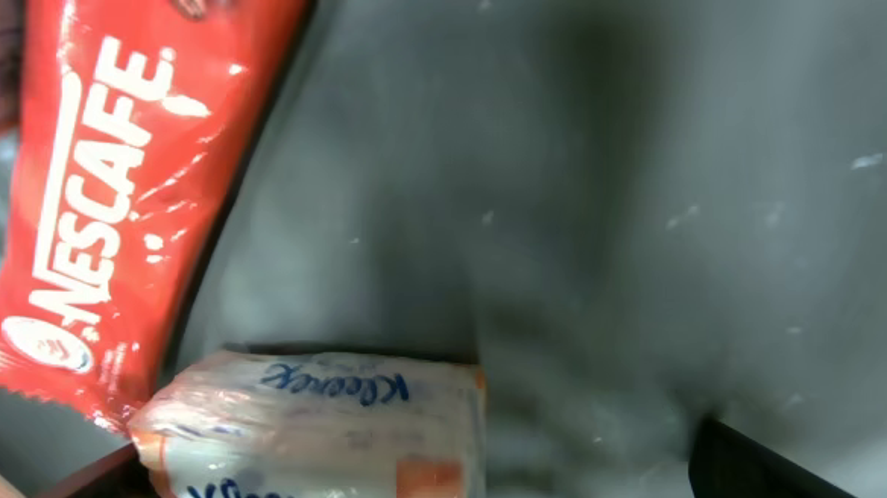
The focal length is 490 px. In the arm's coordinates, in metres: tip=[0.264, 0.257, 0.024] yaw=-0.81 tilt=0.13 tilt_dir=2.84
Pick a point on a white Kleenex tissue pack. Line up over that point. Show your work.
White Kleenex tissue pack: pixel (324, 447)
Spot straight below the gripper: (444, 422)
Offset right in the image ≈ -0.015 m
Offset up in the image ≈ 0.018 m (measured in the arm's xy plane; from this camera angle, the point appears below the landing spot)
Image right, in the arm's axes = (cos(yaw), sin(yaw)) = (cos(-0.81), sin(-0.81)) = (0.689, -0.724)
Image up, in the arm's axes = (-sin(yaw), cos(yaw)) = (0.724, 0.689)
Move = offset right × image right + offset up × image up = -0.015 × (0.689, -0.724) + 0.018 × (0.724, 0.689) = (0.003, 0.023) m
Target = tip + move = (0.264, 0.257) + (0.003, 0.023) = (0.267, 0.280) m
Length of the move = √(0.003² + 0.023²) = 0.023 m
Lined up before the move (within 0.02 m)? 0.023 ≥ 0.02, so no
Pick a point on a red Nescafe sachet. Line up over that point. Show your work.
Red Nescafe sachet: pixel (119, 198)
Spot straight below the gripper: (444, 422)
Offset right in the image ≈ -0.044 m
Offset up in the image ≈ 0.051 m
Image right, in the arm's axes = (cos(yaw), sin(yaw)) = (cos(-0.81), sin(-0.81)) = (0.689, -0.724)
Image up, in the arm's axes = (-sin(yaw), cos(yaw)) = (0.724, 0.689)
Move = offset right × image right + offset up × image up = -0.044 × (0.689, -0.724) + 0.051 × (0.724, 0.689) = (0.007, 0.067) m
Target = tip + move = (0.264, 0.257) + (0.007, 0.067) = (0.271, 0.324) m
Length of the move = √(0.007² + 0.067²) = 0.067 m
Lined up before the move (within 0.02 m)? 0.067 ≥ 0.02, so no
